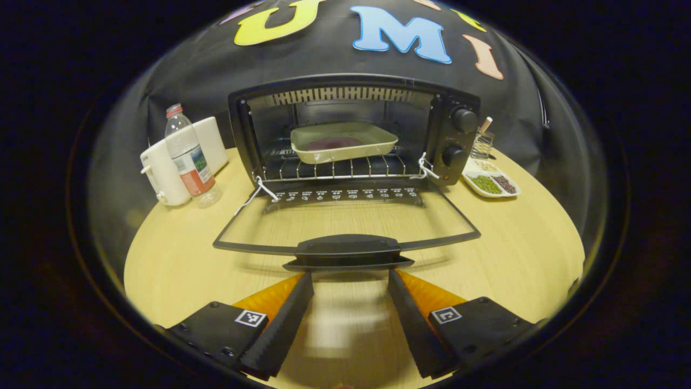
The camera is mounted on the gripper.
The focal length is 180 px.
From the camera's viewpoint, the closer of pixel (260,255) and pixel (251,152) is pixel (260,255).
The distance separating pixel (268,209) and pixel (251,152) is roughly 4 in.
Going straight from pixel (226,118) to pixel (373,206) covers 23 in.
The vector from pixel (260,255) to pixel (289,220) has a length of 3 in.
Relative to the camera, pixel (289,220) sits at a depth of 9 in.
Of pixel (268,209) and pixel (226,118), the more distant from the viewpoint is pixel (226,118).
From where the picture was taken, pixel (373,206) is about 10 in away.
